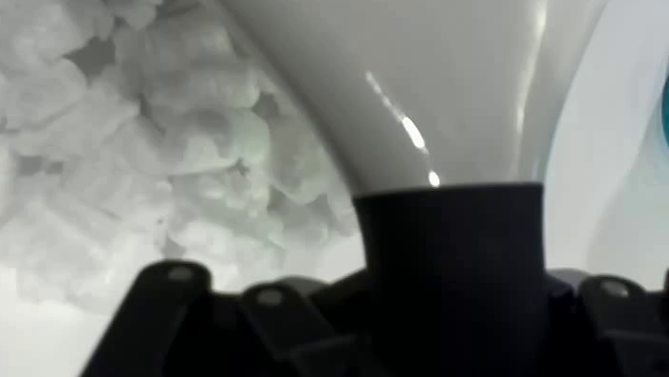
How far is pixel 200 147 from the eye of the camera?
208mm

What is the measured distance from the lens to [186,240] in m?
0.221

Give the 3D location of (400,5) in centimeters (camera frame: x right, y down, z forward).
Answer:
(1.2, -3.2, 12.2)

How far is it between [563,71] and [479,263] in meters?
0.041

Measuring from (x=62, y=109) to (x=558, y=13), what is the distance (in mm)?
128

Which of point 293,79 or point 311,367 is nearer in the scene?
point 311,367

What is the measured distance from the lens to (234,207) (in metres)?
0.225

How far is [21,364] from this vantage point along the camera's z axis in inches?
8.26

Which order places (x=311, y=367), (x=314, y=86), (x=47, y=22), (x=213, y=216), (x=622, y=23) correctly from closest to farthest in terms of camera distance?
(x=311, y=367)
(x=314, y=86)
(x=47, y=22)
(x=213, y=216)
(x=622, y=23)

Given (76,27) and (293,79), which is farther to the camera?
(76,27)

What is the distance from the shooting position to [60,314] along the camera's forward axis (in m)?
0.207

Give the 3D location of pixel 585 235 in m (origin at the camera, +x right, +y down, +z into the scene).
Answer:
(0.099, 0.019, 0.282)

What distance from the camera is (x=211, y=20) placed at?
20.0 centimetres

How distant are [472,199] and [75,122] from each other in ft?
0.376

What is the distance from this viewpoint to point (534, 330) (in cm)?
13.0

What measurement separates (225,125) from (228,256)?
46mm

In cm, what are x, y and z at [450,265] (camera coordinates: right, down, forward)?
(2.0, 1.4, 12.5)

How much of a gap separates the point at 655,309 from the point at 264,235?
136mm

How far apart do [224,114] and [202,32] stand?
0.082ft

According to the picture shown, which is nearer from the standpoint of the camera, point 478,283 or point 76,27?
point 478,283

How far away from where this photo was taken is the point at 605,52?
261mm

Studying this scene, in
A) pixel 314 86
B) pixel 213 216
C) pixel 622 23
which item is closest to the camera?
pixel 314 86

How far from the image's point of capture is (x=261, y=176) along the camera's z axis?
0.730 ft
